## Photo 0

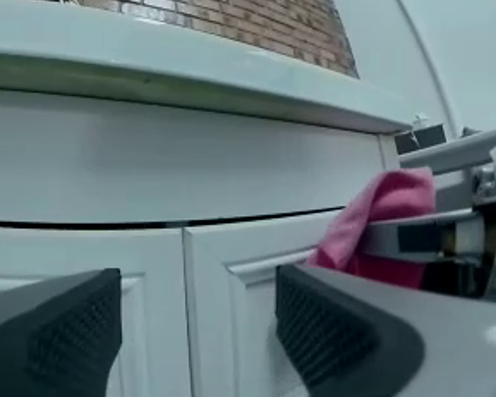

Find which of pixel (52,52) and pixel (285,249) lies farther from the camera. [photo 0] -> pixel (285,249)
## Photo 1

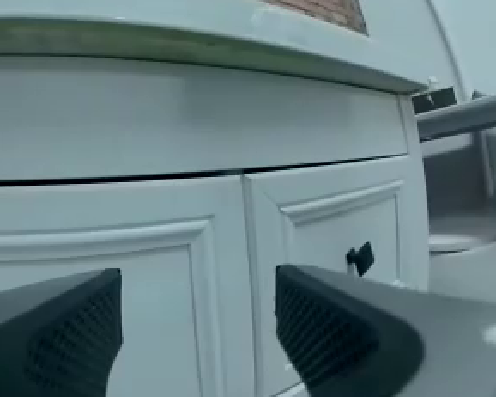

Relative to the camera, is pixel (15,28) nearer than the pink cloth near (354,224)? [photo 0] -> yep
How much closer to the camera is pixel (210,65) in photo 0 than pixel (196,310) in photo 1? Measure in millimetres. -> 34
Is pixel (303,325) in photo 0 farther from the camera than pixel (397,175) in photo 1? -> nope
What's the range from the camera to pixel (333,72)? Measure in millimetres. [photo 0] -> 254
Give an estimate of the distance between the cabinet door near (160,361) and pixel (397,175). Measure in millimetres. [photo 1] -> 347
